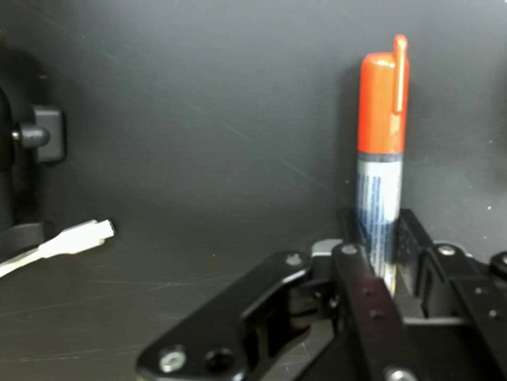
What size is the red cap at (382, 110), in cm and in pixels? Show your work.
Actual size ≈ 3.7 cm
Edges: (380, 153), (385, 52)
Apparent size = √((385 - 380)² + (153 - 52)²) = 101 px
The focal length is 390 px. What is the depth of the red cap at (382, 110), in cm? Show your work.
Depth = focal length · actual size / apparent size = 390 · 3.7 / 101 = 14.3 cm
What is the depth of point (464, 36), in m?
0.16
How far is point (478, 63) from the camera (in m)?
0.16
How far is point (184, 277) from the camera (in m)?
0.19
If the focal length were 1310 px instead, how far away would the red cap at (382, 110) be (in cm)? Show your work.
Depth = focal length · actual size / apparent size = 1310 · 3.7 / 101 = 48.0 cm
